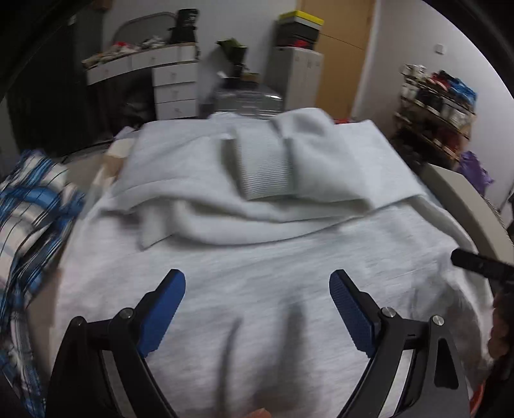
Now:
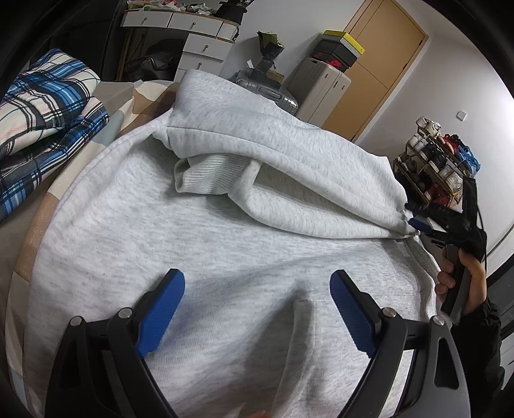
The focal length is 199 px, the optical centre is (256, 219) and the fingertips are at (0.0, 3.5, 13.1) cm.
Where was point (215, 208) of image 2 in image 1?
[176, 245]
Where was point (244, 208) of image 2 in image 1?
[195, 238]
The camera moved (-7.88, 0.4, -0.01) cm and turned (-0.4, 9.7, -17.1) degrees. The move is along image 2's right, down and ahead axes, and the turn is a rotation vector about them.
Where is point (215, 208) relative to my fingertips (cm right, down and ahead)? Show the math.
Same point in image 1: (176, 245)
Lens distortion: small
Corrected for the turn = (176, 245) rotated by (0.4, -9.7, 17.1) degrees = (130, 214)
Parallax in x = 130 − 215 = -85 px
Pixels from centre = 130 − 256 = -126 px
Depth = (focal length × move right − pixels from centre × move ahead) ÷ parallax = (199 × (-7.88) − (-126) × (-0.01)) ÷ (-85) = (-1568.12 − 1.26) ÷ (-85) = -1569.38 ÷ (-85) = 18.5 cm
Right of the camera = (x − centre x) × depth ÷ focal length = (215 − 256) × 18.5 ÷ 199 = -3.8 cm
Down from the camera = (y − centre y) × depth ÷ focal length = (208 − 219) × 18.5 ÷ 199 = -1.0 cm
From the fingertips = (right, down, depth) − fingertips = (-3.8, -1.0, 18.5) − (0.0, 3.5, 13.1) = (-3.8, -4.5, 5.4) cm
Between the fingers? no
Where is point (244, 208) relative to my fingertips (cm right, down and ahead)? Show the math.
Same point in image 1: (195, 238)
Lens distortion: small
Corrected for the turn = (195, 238) rotated by (0.4, -9.7, 17.1) degrees = (153, 213)
Parallax in x = 153 − 244 = -91 px
Pixels from centre = 153 − 256 = -103 px
Depth = (focal length × move right − pixels from centre × move ahead) ÷ parallax = (199 × (-7.88) − (-103) × (-0.01)) ÷ (-91) = (-1568.12 − 1.03) ÷ (-91) = -1569.15 ÷ (-91) = 17.2 cm
Right of the camera = (x − centre x) × depth ÷ focal length = (244 − 256) × 17.2 ÷ 199 = -1.0 cm
Down from the camera = (y − centre y) × depth ÷ focal length = (208 − 219) × 17.2 ÷ 199 = -1.0 cm
From the fingertips = (right, down, depth) − fingertips = (-1.0, -1.0, 17.2) − (0.0, 3.5, 13.1) = (-1.0, -4.5, 4.1) cm
Between the fingers? no
